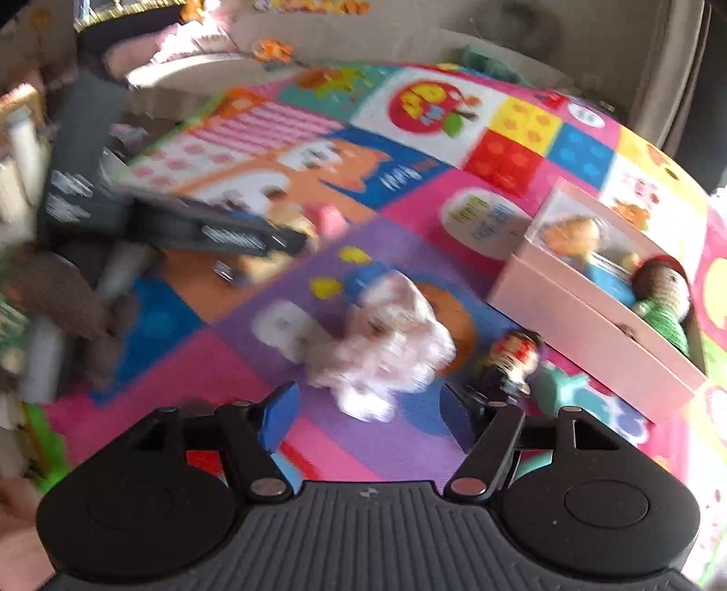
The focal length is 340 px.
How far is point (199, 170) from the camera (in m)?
0.35
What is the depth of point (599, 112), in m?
0.44
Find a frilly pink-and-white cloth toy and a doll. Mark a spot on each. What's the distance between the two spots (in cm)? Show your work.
Frilly pink-and-white cloth toy: pixel (395, 345), depth: about 16.9 cm
Doll: pixel (659, 284), depth: about 21.9 cm
Offset across the image: about 25.0 cm
Depth offset = 21.9 - 16.9 = 5.0 cm
Straight-line distance = sqrt(offset across the image^2 + depth offset^2) = sqrt(25.0^2 + 5.0^2) = 25.5 cm
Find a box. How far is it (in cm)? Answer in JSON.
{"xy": [544, 290], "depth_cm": 21.9}
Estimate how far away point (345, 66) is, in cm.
54.3
